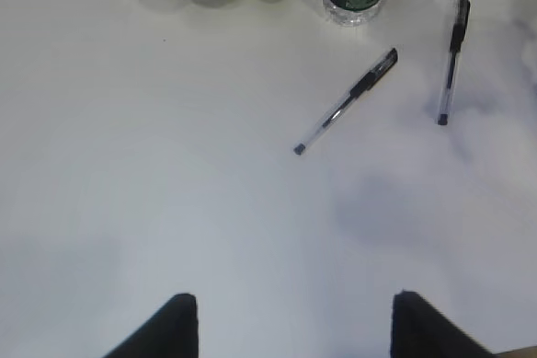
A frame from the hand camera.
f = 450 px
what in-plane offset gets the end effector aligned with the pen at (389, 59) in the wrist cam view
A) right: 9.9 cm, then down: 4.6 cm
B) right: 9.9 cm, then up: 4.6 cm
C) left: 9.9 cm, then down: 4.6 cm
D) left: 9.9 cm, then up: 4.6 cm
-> B
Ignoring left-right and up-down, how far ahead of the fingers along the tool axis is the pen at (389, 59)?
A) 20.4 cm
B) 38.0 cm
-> B
